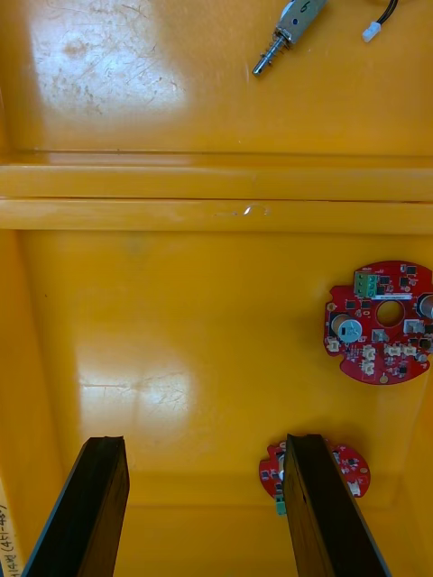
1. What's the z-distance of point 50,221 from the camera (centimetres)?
17.2cm.
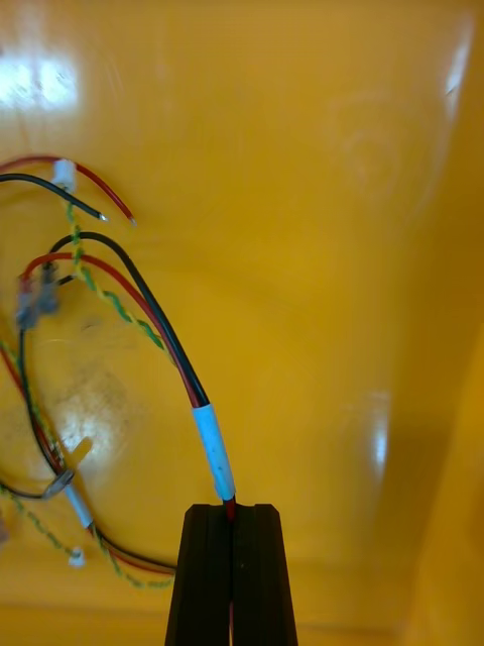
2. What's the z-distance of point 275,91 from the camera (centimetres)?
11.4cm.
